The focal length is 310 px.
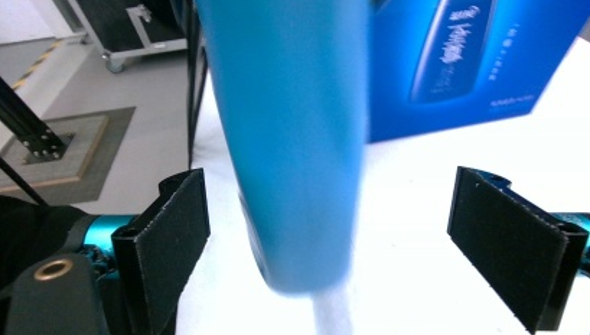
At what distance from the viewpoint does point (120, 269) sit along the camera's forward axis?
65 mm

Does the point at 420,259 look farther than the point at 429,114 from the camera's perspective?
No

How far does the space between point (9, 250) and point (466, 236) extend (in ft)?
1.489

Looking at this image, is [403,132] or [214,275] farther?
[403,132]

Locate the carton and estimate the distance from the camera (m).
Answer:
(465, 58), 0.277 m

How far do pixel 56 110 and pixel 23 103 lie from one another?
0.464 metres

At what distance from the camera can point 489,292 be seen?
0.225 m

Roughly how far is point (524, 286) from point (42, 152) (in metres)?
1.704

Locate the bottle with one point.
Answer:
(292, 137)

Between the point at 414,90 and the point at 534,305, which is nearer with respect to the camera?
the point at 534,305

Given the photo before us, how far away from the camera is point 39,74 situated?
2.010 meters

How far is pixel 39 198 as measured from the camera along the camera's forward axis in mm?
519

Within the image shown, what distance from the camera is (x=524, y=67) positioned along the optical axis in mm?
294

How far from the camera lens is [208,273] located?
25.8 centimetres

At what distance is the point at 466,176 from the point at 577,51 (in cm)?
48.6

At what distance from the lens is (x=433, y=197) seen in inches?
11.19

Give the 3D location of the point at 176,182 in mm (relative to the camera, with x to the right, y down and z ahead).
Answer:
(-34, 4, 89)

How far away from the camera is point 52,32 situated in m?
2.475

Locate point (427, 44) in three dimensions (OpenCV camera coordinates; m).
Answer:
(0.111, -0.104, 0.261)
